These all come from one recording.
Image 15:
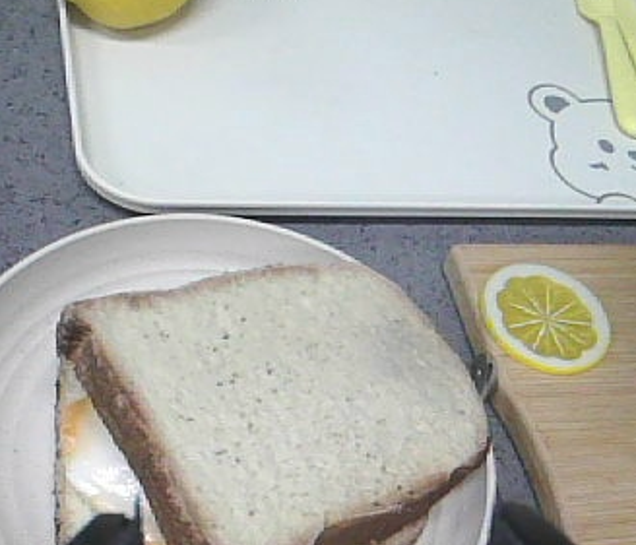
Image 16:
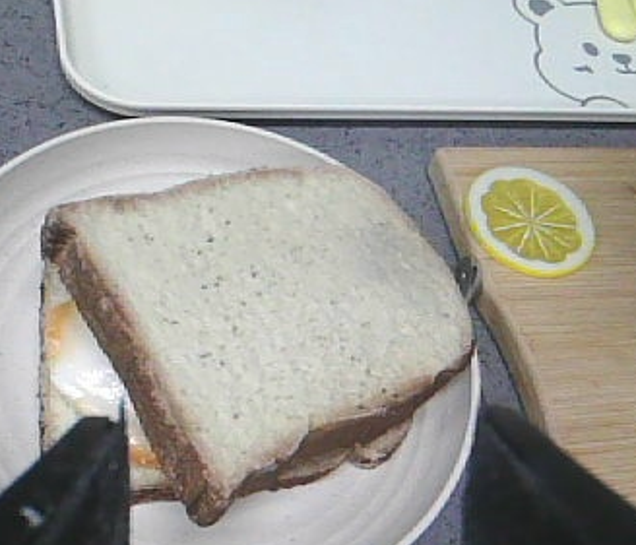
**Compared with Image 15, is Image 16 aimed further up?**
no

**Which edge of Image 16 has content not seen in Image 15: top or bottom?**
bottom

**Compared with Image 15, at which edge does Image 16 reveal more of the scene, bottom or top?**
bottom

